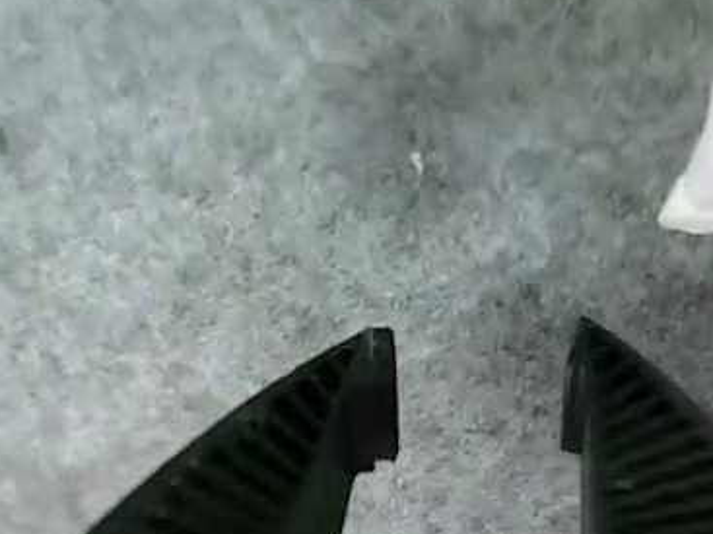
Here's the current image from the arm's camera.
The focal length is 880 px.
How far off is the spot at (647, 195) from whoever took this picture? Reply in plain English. Maybe 13.8 cm.
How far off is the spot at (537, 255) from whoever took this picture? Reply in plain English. Maybe 14.3 cm.
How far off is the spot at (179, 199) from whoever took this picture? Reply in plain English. Maybe 14.4 cm.
